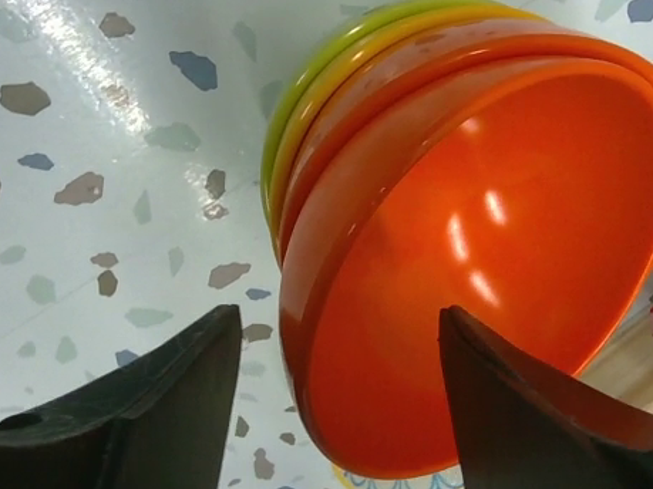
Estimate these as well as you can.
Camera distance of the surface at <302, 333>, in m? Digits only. 0.114
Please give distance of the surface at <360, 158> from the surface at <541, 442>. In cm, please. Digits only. 6.2
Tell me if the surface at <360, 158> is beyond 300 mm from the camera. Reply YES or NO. NO.
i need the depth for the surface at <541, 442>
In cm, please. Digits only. 7.0
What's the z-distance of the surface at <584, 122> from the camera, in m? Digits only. 0.142
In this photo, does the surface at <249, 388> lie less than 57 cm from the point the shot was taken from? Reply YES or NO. YES.
